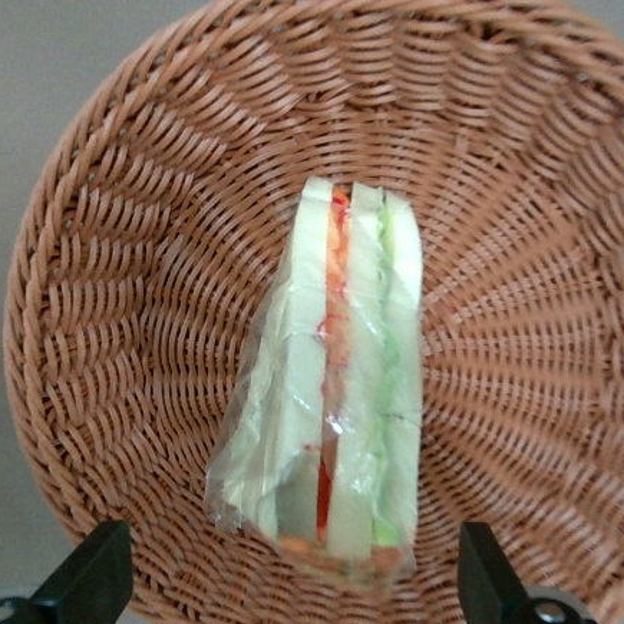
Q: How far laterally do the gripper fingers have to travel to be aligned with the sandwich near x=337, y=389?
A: 11 millimeters right or so.
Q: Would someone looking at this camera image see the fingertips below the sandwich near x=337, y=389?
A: Yes.
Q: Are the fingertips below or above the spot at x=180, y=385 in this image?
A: In the image, the fingertips are below the spot at x=180, y=385.
